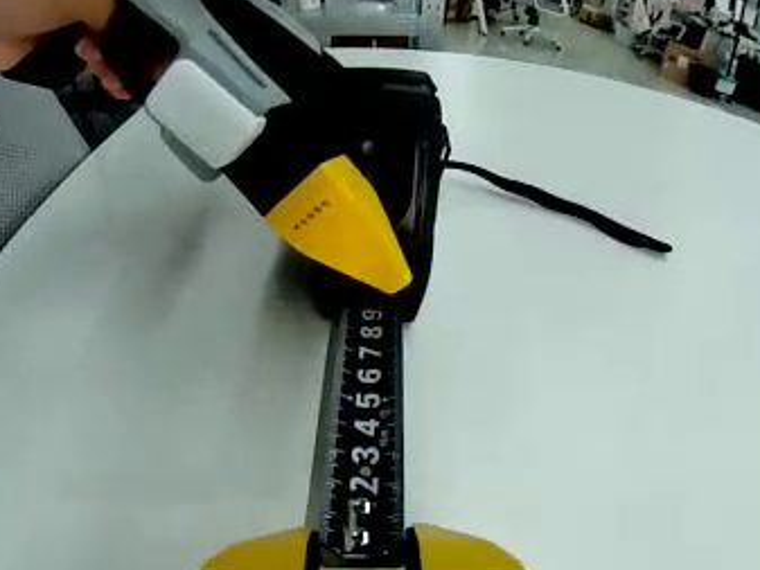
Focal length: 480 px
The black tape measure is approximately 1.0 in in width.
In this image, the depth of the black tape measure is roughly 5.6 in.
